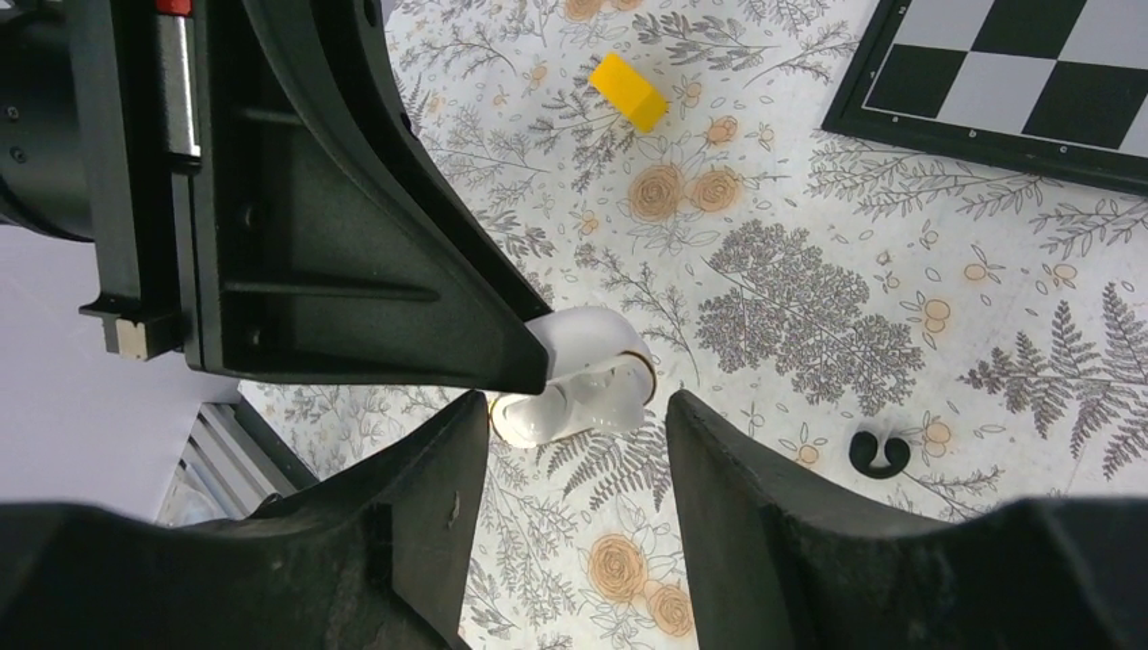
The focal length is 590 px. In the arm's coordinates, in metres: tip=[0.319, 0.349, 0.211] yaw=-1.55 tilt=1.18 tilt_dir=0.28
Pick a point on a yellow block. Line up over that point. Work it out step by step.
Yellow block: pixel (635, 98)
Going straight down, the gripper lands at: (623, 411)
Gap right in the picture: about -0.068 m, after correcting for the viewing angle (in raw pixels, the point is right of the landing spot)
Gap up in the picture: about 0.216 m
Picture right, in the arm's axes = (cos(yaw), sin(yaw)) = (cos(-1.55), sin(-1.55)) = (0.021, -1.000)
Picture up, in the arm's axes = (-sin(yaw), cos(yaw)) = (1.000, 0.021)
Move = gap right * picture right + gap up * picture up = -0.068 * (0.021, -1.000) + 0.216 * (1.000, 0.021) = (0.215, 0.073) m
New position = tip + move = (0.319, 0.349) + (0.215, 0.073) = (0.534, 0.422) m
Distance to move = sqrt(0.215^2 + 0.073^2) = 0.227 m
Lined up before moving (within 0.02 m)? 0.227 >= 0.02, so no
